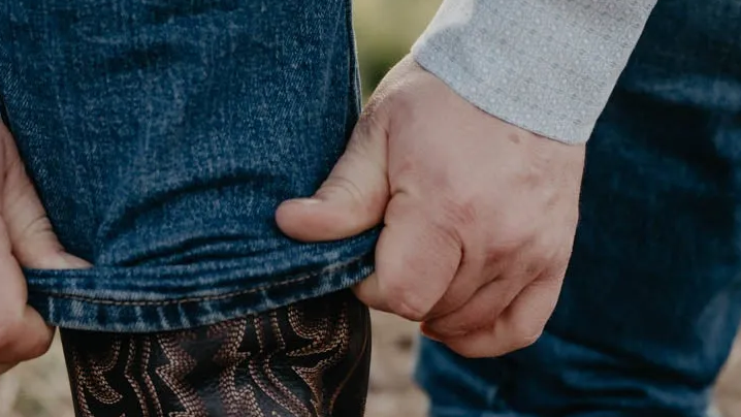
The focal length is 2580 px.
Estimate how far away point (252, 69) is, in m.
1.082
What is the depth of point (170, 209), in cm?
106.7
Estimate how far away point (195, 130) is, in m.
1.070
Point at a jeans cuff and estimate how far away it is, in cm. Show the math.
Location: (176, 306)
Endpoints: (35, 306), (369, 273)
Apparent span = √((369 − 35)² + (306 − 273)²) = 336 px
True span ≈ 14.0 cm
Depth = focal length × true span / apparent span = 2580 × 14.0 / 336 = 107.5 cm
